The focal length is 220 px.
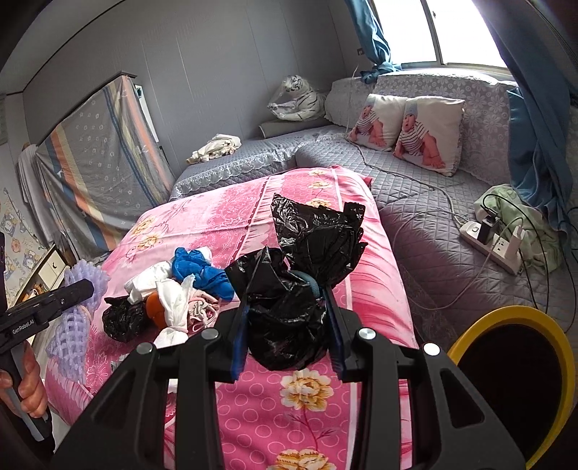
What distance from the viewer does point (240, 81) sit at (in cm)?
192.5

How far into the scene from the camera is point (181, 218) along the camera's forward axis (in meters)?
0.571

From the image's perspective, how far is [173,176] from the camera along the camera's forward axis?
1.948 m

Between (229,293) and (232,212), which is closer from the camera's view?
(229,293)

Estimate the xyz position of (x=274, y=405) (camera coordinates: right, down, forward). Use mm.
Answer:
(-13, 157, 161)

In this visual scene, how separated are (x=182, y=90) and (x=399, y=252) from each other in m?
2.493

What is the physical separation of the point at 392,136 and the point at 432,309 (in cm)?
98.8

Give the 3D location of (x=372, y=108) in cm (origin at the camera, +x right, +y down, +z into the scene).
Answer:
(52.2, -78.3, 114.6)

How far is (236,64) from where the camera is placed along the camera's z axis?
1804mm

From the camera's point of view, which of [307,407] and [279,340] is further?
[307,407]

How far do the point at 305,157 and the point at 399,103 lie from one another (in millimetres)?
675

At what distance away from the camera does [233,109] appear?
81.88 inches

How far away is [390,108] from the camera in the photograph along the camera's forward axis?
3.412ft

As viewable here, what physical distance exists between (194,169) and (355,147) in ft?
4.079

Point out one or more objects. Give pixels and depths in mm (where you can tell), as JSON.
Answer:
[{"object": "pink floral bedspread", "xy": [289, 397], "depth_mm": 165}, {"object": "bed", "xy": [307, 397], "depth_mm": 163}, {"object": "sofa", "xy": [415, 196], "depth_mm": 652}, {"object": "crumpled black plastic bag", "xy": [289, 310], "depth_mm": 96}, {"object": "yellow-rimmed bin", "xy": [563, 343]}]

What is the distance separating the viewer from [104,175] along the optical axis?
1.571 meters

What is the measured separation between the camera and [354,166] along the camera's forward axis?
947 mm

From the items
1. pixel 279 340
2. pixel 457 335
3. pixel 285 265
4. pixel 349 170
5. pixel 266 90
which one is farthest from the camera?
pixel 266 90
